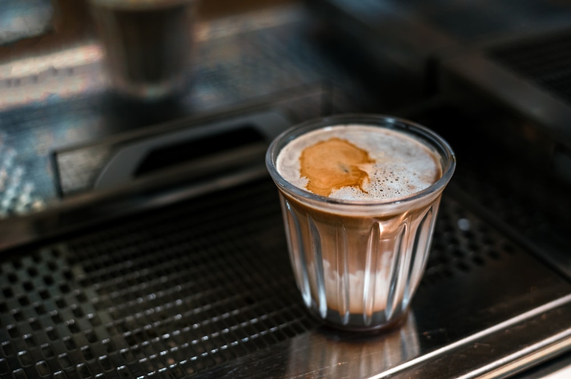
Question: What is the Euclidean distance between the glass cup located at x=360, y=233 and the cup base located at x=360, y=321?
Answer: 2.0 inches

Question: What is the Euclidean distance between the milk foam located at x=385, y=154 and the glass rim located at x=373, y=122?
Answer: 1.0 inches

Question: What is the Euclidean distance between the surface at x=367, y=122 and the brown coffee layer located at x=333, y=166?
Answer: 1.5 inches

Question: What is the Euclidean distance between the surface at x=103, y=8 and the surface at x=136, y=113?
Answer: 2.5 inches

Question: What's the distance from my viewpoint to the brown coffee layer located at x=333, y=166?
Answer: 17.8 inches

